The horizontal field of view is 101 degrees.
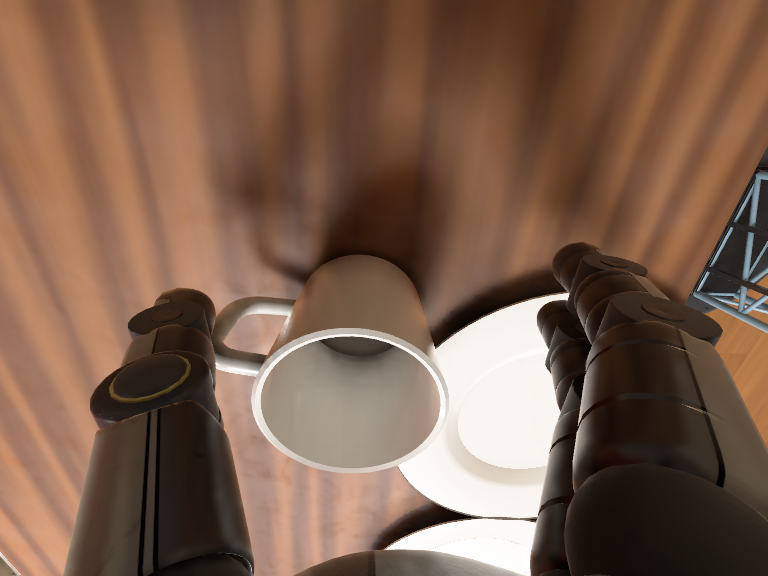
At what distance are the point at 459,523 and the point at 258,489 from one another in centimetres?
20.8

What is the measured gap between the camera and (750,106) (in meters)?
0.18

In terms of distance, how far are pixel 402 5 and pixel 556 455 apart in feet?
0.66

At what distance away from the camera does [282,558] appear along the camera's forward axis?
14.87 inches

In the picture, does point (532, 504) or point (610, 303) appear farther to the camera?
point (532, 504)

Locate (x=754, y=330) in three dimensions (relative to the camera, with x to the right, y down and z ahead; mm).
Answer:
(1568, 180, 1333)

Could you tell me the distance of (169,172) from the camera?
0.613 ft

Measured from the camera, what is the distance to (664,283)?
0.23m

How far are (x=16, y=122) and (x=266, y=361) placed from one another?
20.1cm

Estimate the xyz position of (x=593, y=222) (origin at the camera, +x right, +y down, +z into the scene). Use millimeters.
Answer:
(137, -43, 206)

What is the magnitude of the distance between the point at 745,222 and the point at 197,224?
3.889ft

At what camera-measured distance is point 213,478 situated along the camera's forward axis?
0.229 ft

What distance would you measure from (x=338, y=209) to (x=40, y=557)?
541mm

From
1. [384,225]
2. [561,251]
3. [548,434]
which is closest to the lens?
[561,251]

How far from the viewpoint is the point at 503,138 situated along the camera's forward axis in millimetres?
183

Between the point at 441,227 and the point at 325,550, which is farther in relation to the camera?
the point at 325,550

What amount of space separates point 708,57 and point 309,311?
0.816 feet

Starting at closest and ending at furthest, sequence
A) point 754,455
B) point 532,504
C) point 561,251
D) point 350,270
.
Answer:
1. point 754,455
2. point 561,251
3. point 350,270
4. point 532,504

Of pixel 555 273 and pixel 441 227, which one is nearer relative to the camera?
pixel 555 273

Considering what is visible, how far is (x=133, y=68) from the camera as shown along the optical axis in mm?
164

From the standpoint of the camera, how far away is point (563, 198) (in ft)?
0.65

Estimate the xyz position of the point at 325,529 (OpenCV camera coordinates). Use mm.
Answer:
(-66, 271, 353)

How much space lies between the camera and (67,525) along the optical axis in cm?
33.8
